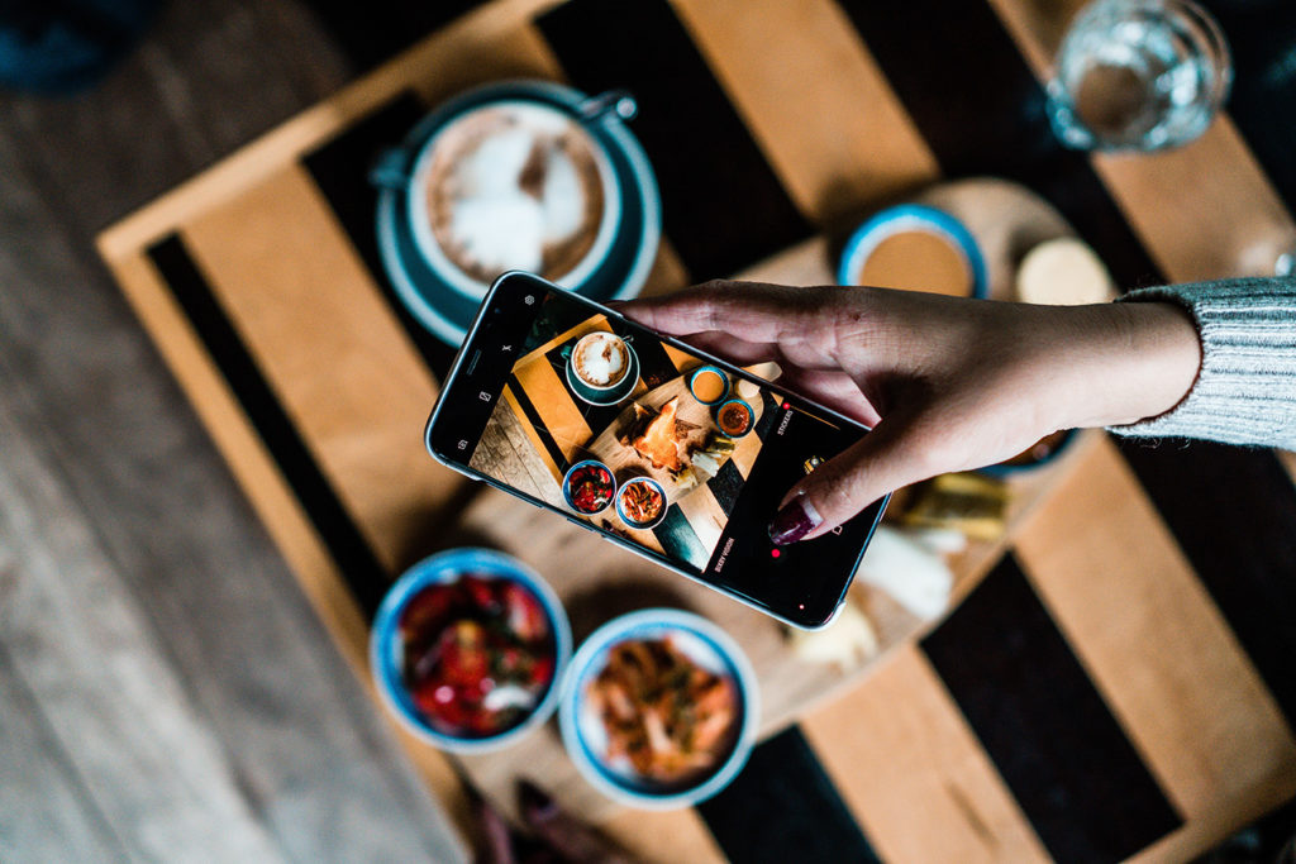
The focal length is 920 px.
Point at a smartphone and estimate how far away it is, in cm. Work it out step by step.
Position in the image: (647, 447)
Edge pixels: (465, 345), (857, 559)
Apparent span = √((857 - 465)² + (559 - 345)²) = 447 px
True span ≈ 17.3 cm
Distance from the camera = focal length · true span / apparent span = 920 · 17.3 / 447 = 35.6 cm
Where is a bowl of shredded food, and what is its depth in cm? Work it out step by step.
Position in the image: (660, 710)
Edge pixels: (632, 806), (686, 614)
Apparent span = √((686 - 632)² + (806 - 614)²) = 199 px
True span ≈ 9.7 cm
Distance from the camera = focal length · true span / apparent span = 920 · 9.7 / 199 = 44.8 cm
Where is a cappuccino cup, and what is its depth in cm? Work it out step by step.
Position in the image: (514, 196)
Edge pixels: (408, 201), (619, 191)
Apparent span = √((619 - 408)² + (201 - 191)²) = 211 px
True span ≈ 9.8 cm
Distance from the camera = focal length · true span / apparent span = 920 · 9.8 / 211 = 42.7 cm
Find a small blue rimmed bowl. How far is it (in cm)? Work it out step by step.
Position in the image: (595, 734)
Edge pixels: (595, 786), (722, 630)
Apparent span = √((722 - 595)² + (786 - 630)²) = 201 px
True span ≈ 9.7 cm
Distance from the camera = focal length · true span / apparent span = 920 · 9.7 / 201 = 44.4 cm
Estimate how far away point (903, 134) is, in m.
0.485
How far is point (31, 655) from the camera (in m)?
0.584
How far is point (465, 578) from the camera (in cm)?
45.1
